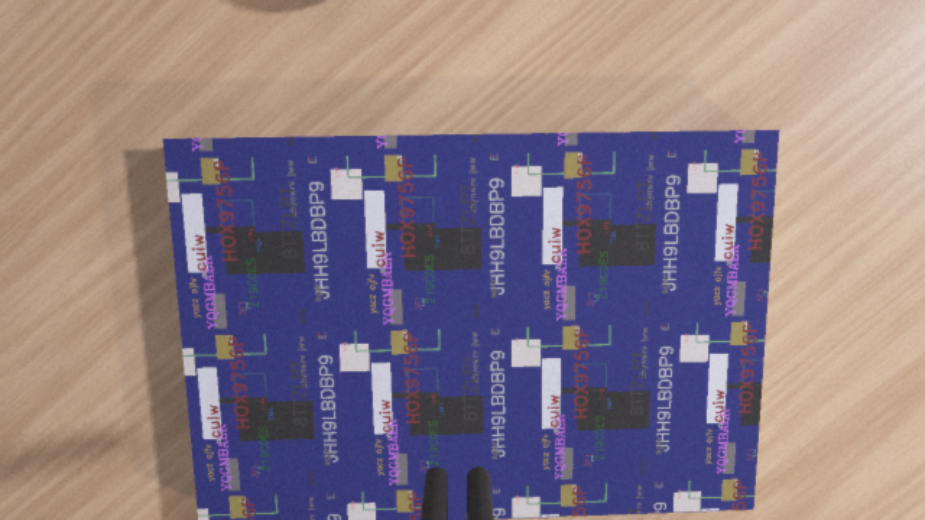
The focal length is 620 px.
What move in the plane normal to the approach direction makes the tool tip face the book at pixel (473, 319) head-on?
0.7 centimeters right, then 1.8 centimeters up
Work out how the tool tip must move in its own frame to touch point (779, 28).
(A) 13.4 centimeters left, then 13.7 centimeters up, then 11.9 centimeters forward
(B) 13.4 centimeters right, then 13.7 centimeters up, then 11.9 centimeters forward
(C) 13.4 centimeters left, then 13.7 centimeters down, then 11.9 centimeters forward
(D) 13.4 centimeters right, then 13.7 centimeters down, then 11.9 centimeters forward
(B) 13.4 centimeters right, then 13.7 centimeters up, then 11.9 centimeters forward
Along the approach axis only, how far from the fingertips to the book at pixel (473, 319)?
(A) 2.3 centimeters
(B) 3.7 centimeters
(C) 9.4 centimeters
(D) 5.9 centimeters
(C) 9.4 centimeters
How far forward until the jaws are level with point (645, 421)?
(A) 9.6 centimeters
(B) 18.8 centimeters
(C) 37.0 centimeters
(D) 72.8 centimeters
(A) 9.6 centimeters
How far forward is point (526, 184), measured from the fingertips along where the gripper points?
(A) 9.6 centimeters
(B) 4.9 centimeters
(A) 9.6 centimeters
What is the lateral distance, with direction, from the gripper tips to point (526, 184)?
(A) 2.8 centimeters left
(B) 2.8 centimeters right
(B) 2.8 centimeters right
